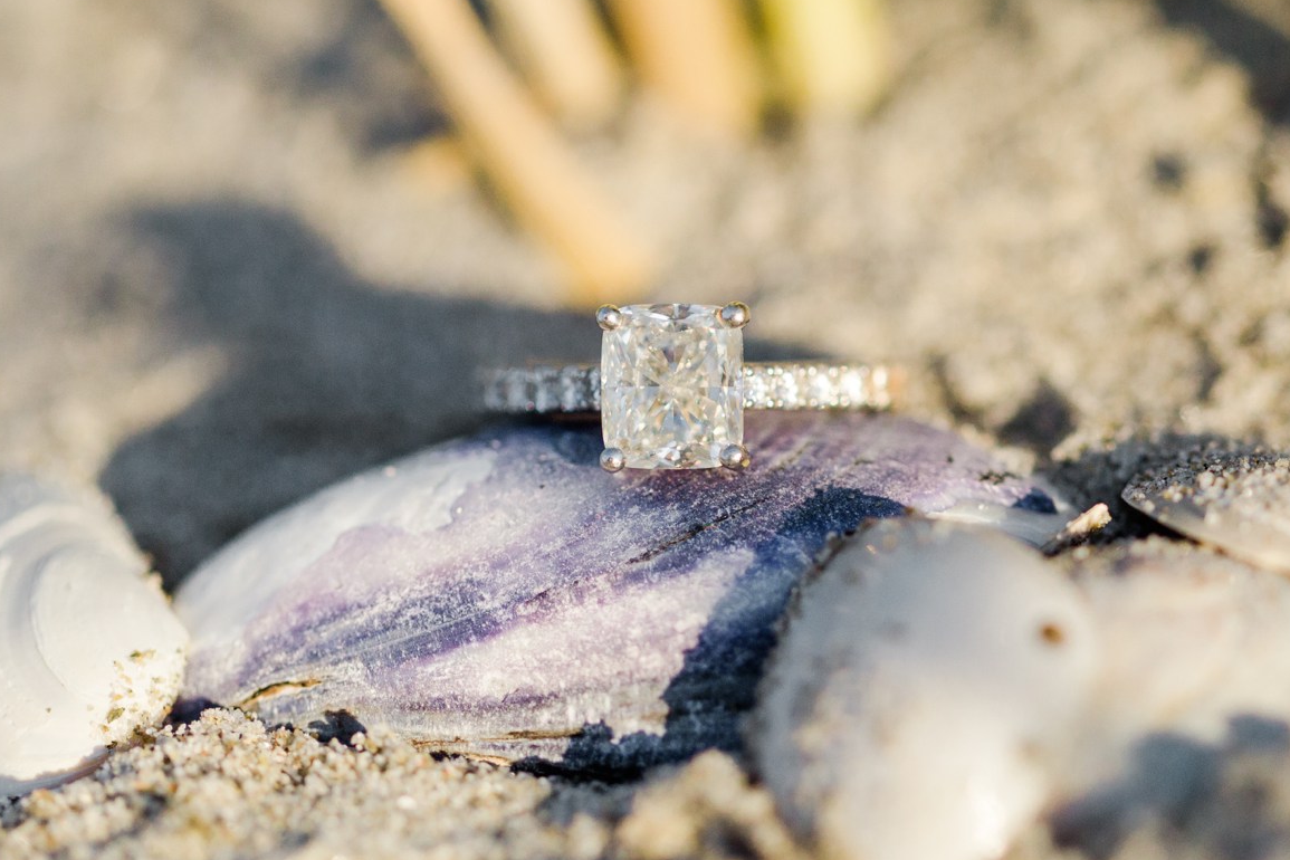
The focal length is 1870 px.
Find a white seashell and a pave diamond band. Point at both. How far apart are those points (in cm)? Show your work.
White seashell: at (1271, 661), depth ~ 8.0 cm
Pave diamond band: at (754, 390), depth ~ 9.7 cm
Offset across the image ~ 2.5 cm
Depth offset = 9.7 - 8.0 = 1.7 cm
Straight-line distance = sqrt(offset across the image**2 + depth offset**2) = sqrt(2.5**2 + 1.7**2) = 3.0 cm
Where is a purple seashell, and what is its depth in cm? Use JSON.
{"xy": [562, 586], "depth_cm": 9.2}
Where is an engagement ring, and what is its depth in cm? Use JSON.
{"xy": [678, 388], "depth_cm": 9.6}
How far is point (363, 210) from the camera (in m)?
0.134
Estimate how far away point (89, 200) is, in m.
0.139
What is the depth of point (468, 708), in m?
0.091
